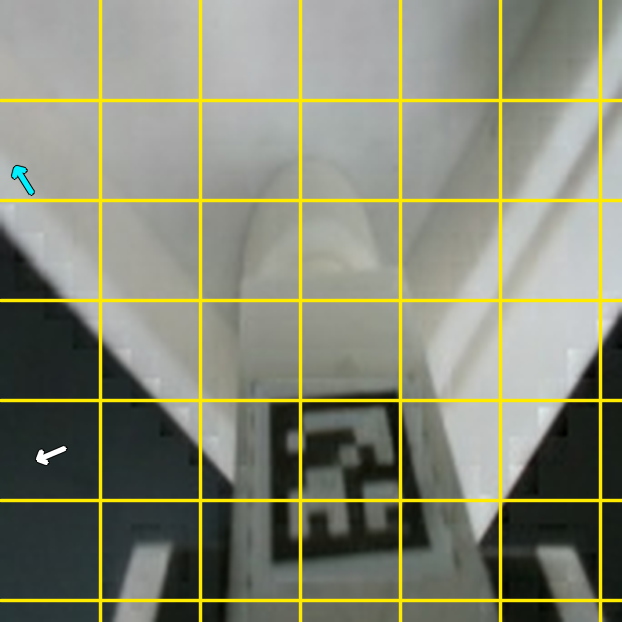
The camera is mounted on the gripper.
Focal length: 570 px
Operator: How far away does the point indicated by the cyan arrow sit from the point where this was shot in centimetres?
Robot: 11.7
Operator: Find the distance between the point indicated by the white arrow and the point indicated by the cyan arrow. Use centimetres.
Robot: 5.2
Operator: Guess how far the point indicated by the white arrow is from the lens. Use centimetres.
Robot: 15.1
